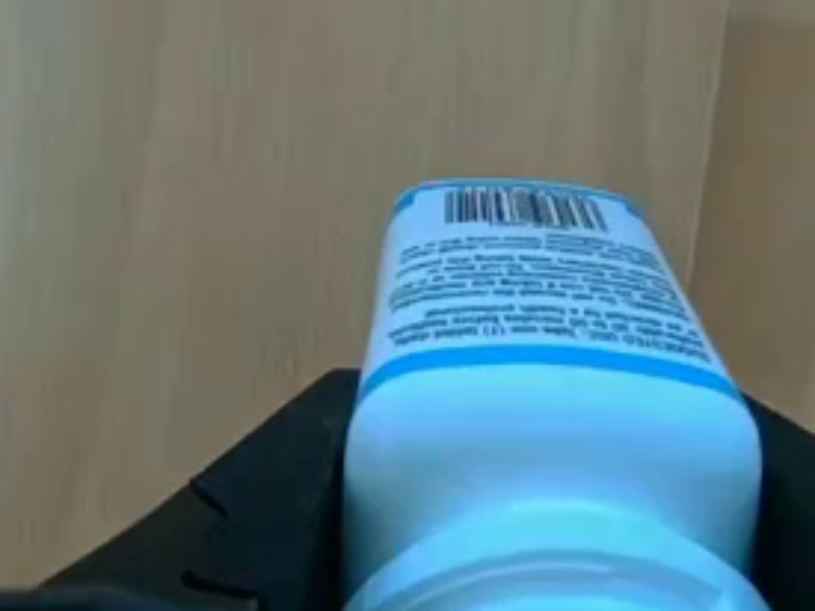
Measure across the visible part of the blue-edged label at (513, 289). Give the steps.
Real span ≈ 3.2 cm
Endpoints: (380, 289), (680, 289)
Span in pixels = 680 - 380 = 300 px
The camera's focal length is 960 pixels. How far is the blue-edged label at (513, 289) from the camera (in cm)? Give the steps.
Depth = focal length · real span / span in pixels = 960 · 3.2 / 300 = 10.2 cm
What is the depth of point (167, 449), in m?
0.161
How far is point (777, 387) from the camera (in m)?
0.191
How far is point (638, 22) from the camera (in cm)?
14.5
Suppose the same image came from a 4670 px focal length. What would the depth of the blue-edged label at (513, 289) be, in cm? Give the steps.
Depth = focal length · real span / span in pixels = 4670 · 3.2 / 300 = 49.8 cm
